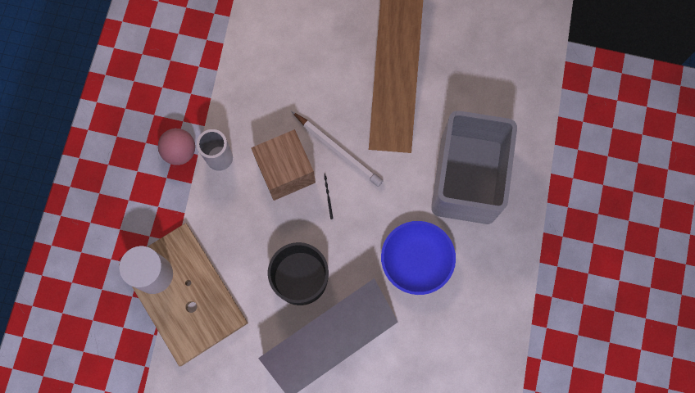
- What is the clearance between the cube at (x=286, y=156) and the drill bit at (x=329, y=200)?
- ~1.0 cm
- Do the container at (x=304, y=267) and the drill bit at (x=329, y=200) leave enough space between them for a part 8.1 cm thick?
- No
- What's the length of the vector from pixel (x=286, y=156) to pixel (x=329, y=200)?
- ~7.3 cm
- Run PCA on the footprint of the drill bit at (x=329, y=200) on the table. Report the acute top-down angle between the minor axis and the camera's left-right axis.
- ~9 deg
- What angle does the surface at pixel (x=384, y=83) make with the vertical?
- ~80 deg
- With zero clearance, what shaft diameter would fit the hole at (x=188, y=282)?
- ~0.7 cm
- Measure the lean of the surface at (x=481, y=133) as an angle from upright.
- ~0 deg
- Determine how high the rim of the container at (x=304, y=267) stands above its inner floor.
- ~4.0 cm
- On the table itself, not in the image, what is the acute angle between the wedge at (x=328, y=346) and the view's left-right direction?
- ~35 deg
